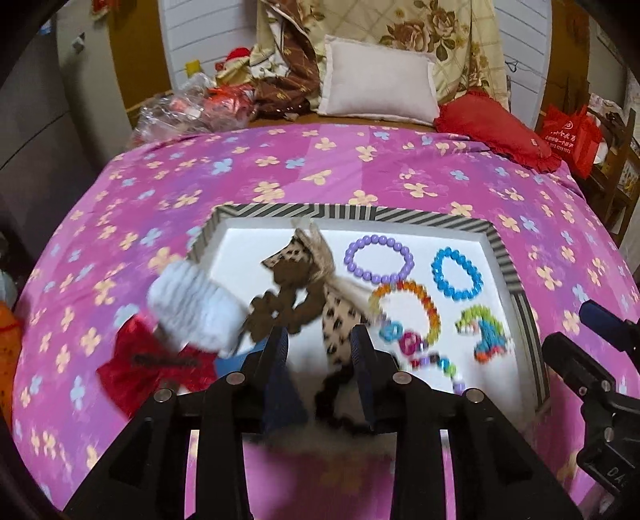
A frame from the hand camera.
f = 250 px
Q1. the point at (x=164, y=189) further than 160 millimetres from cam
A1. yes

Q2. camera to the point at (x=359, y=250) distance pls
(Unit: mm) Reply in plain English.
A2. The range from the camera to the point at (x=359, y=250) is 258 millimetres.

Q3. What distance separates the point at (x=415, y=232) from the camera, in mm? Reply in plain English.
A3. Measured from the camera, the point at (x=415, y=232) is 266 millimetres away.

